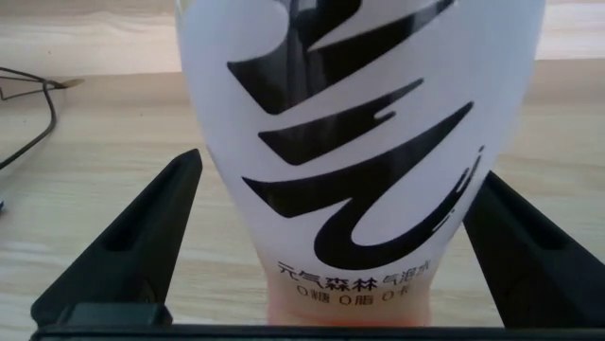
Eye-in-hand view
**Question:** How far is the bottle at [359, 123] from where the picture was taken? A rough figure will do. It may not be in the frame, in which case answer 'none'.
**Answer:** About 5 centimetres from the camera.

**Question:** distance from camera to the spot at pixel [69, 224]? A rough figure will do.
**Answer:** The depth is 23 centimetres.

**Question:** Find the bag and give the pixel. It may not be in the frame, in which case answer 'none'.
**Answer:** none

